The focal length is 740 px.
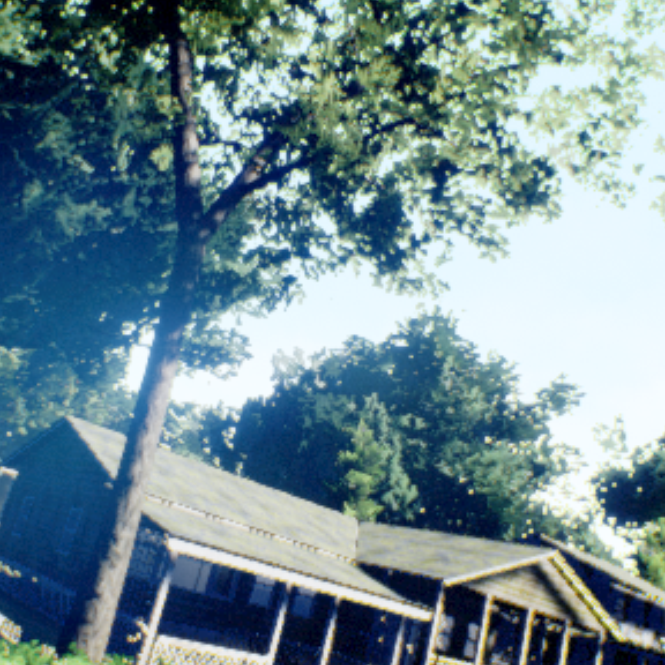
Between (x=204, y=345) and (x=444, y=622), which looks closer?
(x=444, y=622)

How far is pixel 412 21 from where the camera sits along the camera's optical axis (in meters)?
15.4

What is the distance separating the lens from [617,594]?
45532 millimetres

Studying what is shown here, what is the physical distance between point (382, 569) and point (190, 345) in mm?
30864

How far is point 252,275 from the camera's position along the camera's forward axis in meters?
51.3

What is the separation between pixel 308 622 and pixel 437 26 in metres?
20.7

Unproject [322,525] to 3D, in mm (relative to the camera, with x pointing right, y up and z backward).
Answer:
(-530, -8070, -30411)

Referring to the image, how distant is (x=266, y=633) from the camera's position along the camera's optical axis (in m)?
25.9

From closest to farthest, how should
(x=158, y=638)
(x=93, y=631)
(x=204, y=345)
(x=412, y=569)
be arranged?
(x=93, y=631), (x=158, y=638), (x=412, y=569), (x=204, y=345)

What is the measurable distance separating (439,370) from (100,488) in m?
45.9

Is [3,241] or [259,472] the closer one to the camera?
[3,241]

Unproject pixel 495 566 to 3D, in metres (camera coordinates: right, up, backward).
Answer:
(5.53, -8.17, -25.77)

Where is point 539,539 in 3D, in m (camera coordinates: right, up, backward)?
(13.50, -13.83, -49.67)

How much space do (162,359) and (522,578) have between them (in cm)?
2028

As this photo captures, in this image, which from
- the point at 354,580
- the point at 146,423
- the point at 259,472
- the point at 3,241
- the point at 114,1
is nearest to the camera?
the point at 146,423

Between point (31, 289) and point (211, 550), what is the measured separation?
3343 centimetres

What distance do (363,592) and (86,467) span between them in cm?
1051

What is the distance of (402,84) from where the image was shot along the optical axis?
17654 millimetres

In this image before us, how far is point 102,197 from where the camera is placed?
47.9 meters

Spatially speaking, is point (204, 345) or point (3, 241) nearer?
point (3, 241)

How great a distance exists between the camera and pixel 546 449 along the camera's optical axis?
218 feet

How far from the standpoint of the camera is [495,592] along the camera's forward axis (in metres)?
26.6

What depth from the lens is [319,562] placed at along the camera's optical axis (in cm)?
2442
